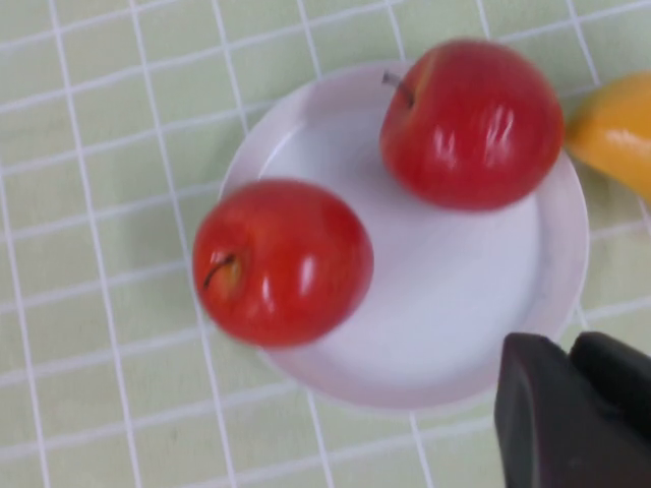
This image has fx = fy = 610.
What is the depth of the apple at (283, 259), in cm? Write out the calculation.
Actual size ≈ 7.9 cm
Edges: (214, 320), (346, 204)
Apparent size = √((346 − 214)² + (320 − 204)²) = 176 px
Distance from the camera = focal length × actual size ÷ apparent size = 610 × 7.9 ÷ 176 = 27.4 cm
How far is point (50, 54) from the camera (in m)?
0.38
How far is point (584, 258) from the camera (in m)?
0.31
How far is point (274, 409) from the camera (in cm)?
32.3
